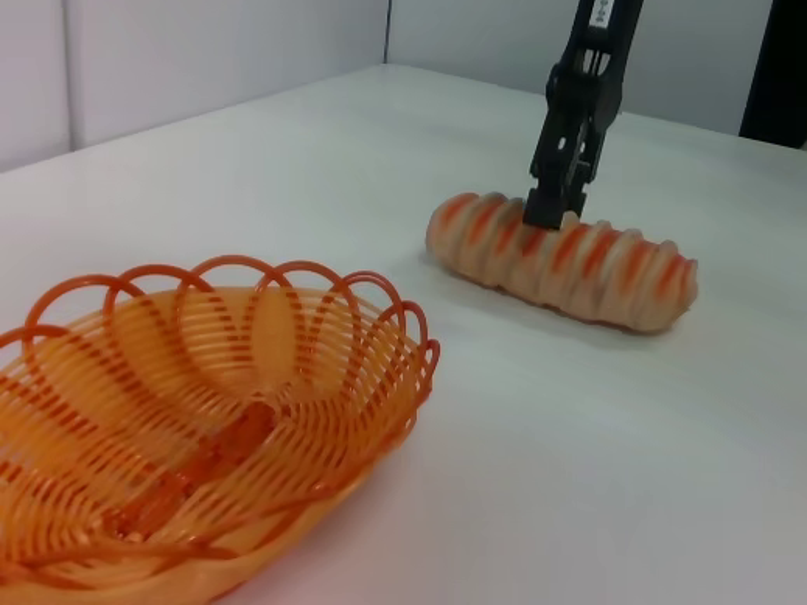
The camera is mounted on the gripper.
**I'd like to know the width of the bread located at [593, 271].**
0.049m

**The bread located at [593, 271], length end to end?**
0.144m

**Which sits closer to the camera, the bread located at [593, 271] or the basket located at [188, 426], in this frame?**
the basket

